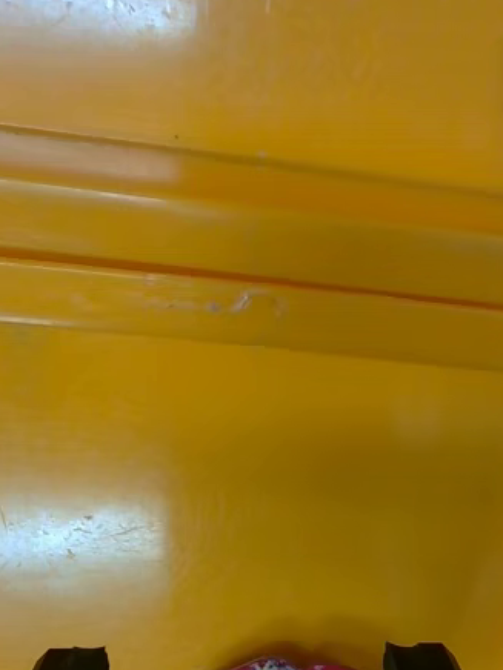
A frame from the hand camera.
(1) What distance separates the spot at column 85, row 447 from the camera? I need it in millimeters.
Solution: 218 millimeters
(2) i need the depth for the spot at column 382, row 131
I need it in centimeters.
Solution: 18.6 centimeters
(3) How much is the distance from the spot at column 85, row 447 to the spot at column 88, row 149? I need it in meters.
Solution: 0.104 meters
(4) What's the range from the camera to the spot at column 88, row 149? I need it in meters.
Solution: 0.175 meters
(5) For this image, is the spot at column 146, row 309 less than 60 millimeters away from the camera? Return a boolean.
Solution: false
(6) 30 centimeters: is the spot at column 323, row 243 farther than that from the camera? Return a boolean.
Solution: false
